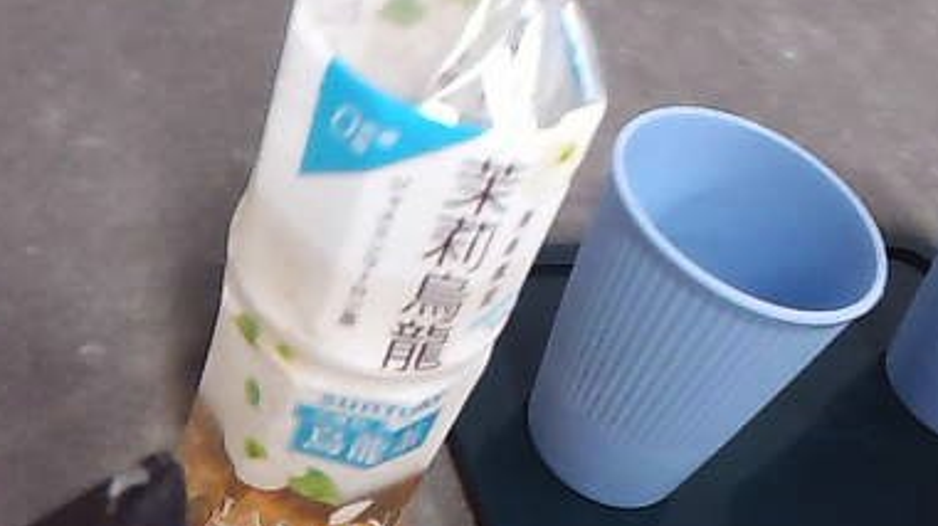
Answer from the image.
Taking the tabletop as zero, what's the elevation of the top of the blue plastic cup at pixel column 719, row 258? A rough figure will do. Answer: ~0.11 m
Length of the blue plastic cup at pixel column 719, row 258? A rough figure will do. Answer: ~0.12 m
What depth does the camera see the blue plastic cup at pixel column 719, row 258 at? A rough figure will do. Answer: ~0.36 m
